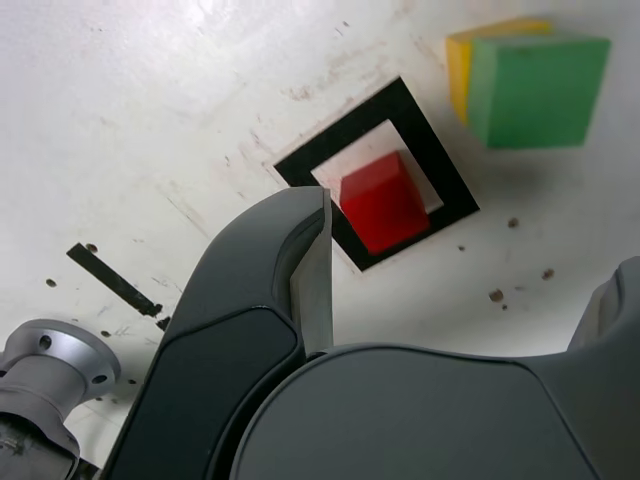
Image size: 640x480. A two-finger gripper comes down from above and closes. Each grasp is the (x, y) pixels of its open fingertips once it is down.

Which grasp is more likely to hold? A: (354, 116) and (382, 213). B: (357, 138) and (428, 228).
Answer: B

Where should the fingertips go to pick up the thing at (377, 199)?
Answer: [[326, 217], [442, 160]]

